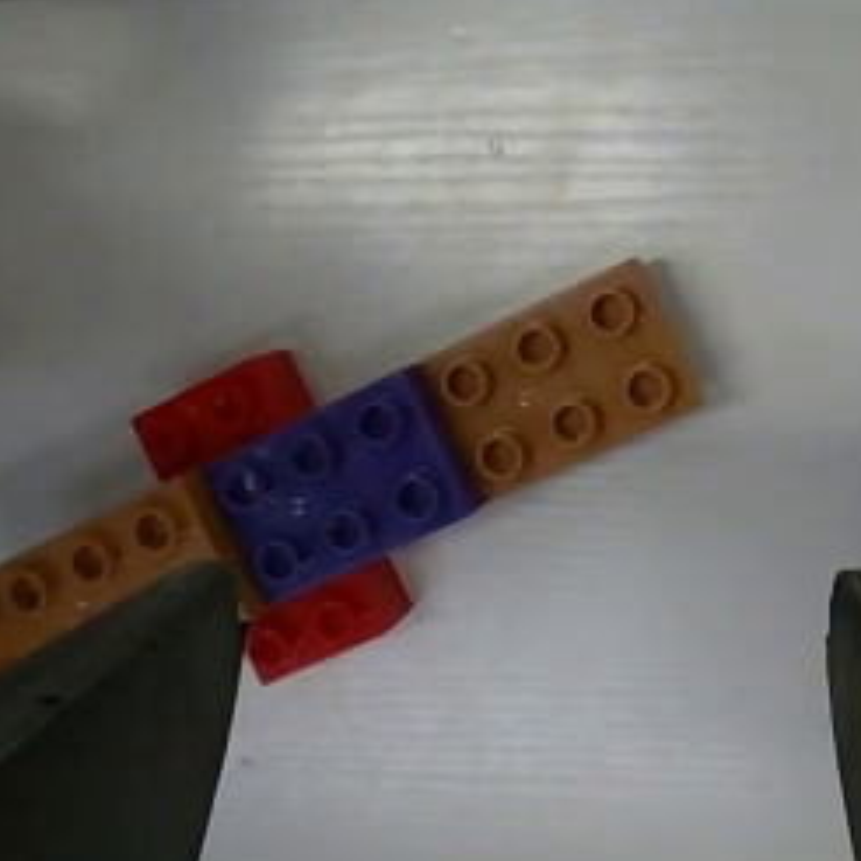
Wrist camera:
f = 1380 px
Panning a tight window horizontally from the orange-brown brick seen at (586, 372) toward the blue-purple brick seen at (351, 484): is that a pan to the left or right?
left
If someone meant to list the orange-brown brick seen at (586, 372) and the blue-purple brick seen at (351, 484) from left to right but mistakenly went right to left, which would they name first, the blue-purple brick seen at (351, 484) or the orange-brown brick seen at (586, 372)?
the orange-brown brick
